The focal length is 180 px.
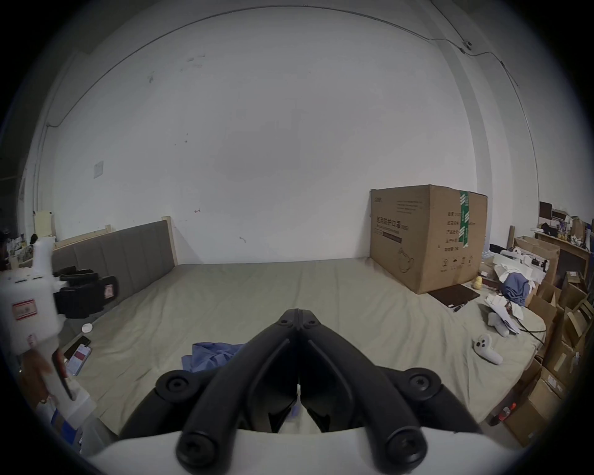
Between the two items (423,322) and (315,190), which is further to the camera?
(315,190)

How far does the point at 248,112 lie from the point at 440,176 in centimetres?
164.8

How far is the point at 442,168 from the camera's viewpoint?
3.735 feet

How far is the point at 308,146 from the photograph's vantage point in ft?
3.584

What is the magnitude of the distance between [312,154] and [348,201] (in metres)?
0.403

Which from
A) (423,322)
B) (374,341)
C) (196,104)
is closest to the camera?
(374,341)

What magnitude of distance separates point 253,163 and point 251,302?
0.885 m

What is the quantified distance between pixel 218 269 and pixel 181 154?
905mm

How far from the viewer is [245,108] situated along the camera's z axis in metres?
1.006

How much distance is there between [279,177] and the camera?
1132 mm

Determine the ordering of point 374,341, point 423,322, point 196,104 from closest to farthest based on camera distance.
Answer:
point 374,341 → point 423,322 → point 196,104

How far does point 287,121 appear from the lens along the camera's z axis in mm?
1046

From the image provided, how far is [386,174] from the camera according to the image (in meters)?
1.148

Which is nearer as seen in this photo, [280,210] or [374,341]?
[374,341]

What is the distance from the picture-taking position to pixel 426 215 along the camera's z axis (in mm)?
619

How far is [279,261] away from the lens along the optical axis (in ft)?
4.100

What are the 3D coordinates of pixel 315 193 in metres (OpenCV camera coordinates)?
(0.128, -0.300, 1.165)

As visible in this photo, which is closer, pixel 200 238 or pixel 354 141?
pixel 354 141

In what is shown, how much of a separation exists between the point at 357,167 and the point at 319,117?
450mm

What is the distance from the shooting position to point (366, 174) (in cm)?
114.7

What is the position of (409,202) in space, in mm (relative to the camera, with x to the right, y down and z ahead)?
(551, -173, 734)

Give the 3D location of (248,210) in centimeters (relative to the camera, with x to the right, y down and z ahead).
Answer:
(-32.8, -19.1, 116.8)

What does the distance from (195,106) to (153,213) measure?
0.921 metres
